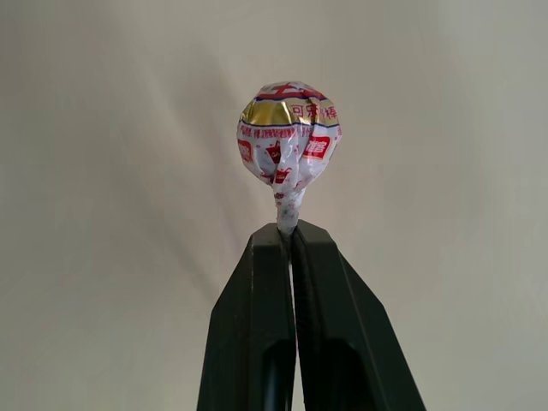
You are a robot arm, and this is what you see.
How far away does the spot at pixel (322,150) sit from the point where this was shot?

The depth is 8.3 centimeters.

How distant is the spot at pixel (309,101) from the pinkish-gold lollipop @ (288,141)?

Approximately 1.1 centimeters.

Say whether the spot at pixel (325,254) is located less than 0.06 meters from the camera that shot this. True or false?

false

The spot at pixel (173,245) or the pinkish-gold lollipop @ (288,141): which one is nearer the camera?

The pinkish-gold lollipop @ (288,141) is closest.

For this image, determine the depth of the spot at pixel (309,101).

8.1 centimeters or so.

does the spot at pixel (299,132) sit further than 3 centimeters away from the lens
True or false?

true

